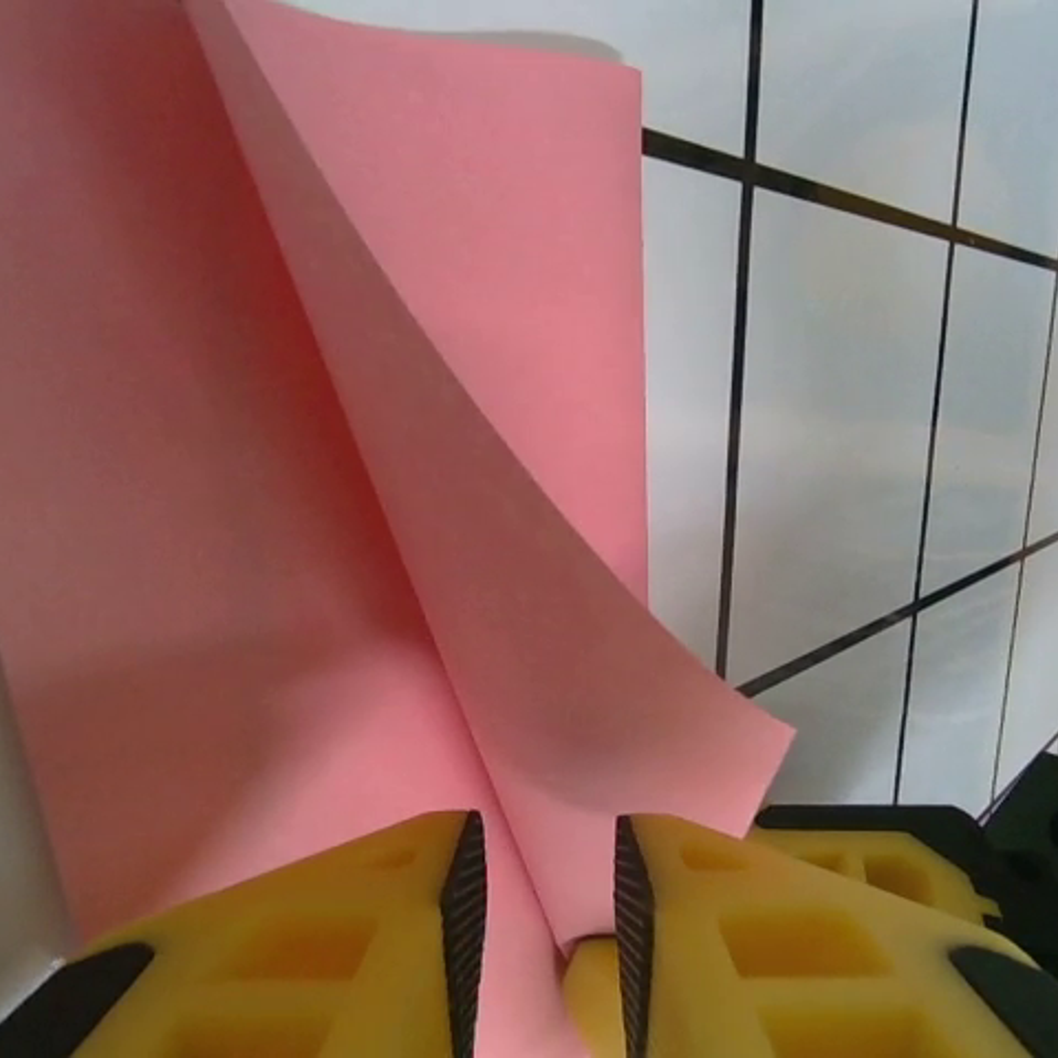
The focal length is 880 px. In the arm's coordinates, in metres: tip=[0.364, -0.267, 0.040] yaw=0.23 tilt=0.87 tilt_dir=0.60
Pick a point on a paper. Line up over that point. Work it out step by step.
Paper: at (314, 585)
Going straight down, the gripper lands at: (381, 768)
Offset right in the image ≈ -0.008 m
Offset up in the image ≈ 0.027 m
Image right, in the arm's axes = (cos(yaw), sin(yaw)) = (cos(0.23), sin(0.23)) = (0.974, 0.228)
Image up, in the arm's axes = (-sin(yaw), cos(yaw)) = (-0.228, 0.974)
Move = offset right × image right + offset up × image up = -0.008 × (0.974, 0.228) + 0.027 × (-0.228, 0.974) = (-0.014, 0.024) m
New position = tip + move = (0.364, -0.267) + (-0.014, 0.024) = (0.350, -0.243) m
Length of the move = √((-0.014)² + 0.024²) = 0.028 m
Lined up already (within 0.02 m)? 0.028 ≥ 0.02, so no
